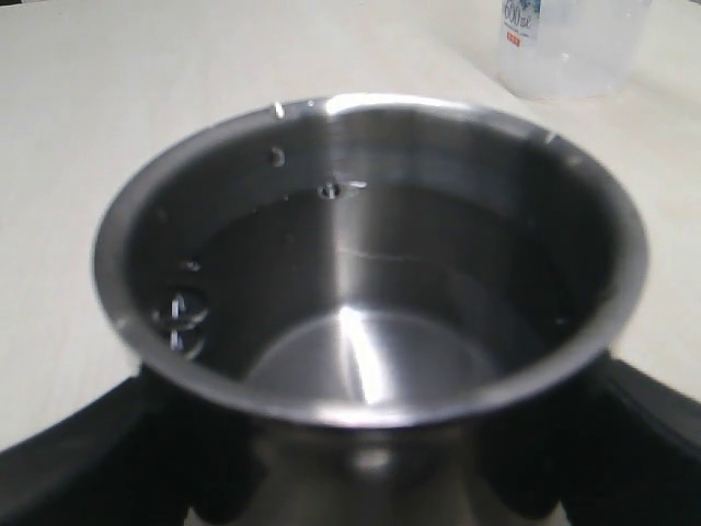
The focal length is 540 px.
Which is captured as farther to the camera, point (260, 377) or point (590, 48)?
point (590, 48)

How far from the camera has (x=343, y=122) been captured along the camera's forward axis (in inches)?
5.05

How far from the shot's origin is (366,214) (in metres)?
0.140

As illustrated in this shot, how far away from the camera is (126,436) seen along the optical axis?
0.249ft

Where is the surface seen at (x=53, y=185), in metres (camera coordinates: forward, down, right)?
(0.248, -0.025, -0.135)

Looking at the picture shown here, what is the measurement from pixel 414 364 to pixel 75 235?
0.153 metres

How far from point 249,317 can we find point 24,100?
0.885ft

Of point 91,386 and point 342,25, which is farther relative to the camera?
point 342,25

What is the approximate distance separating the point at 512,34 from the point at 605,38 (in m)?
0.047

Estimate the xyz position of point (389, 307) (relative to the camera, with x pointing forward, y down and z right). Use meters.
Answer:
(0.149, 0.018, 0.011)

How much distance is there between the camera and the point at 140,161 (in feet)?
0.859

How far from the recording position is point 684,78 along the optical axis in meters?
0.322

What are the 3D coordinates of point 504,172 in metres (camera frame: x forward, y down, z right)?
(0.121, -0.015, 0.035)

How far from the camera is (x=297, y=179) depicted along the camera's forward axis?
0.438 ft

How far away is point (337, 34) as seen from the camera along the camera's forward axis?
1.311 ft

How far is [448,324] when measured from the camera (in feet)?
0.475

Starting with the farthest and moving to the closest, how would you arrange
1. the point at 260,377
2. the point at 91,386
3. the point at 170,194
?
the point at 91,386, the point at 260,377, the point at 170,194

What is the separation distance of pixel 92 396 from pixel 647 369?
0.530 feet

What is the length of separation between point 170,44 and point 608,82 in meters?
0.293

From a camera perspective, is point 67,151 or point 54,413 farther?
point 67,151

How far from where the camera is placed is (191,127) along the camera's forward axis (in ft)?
0.949

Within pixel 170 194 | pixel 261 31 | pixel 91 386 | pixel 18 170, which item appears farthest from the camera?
pixel 261 31

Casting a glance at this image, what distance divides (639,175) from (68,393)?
0.237 metres
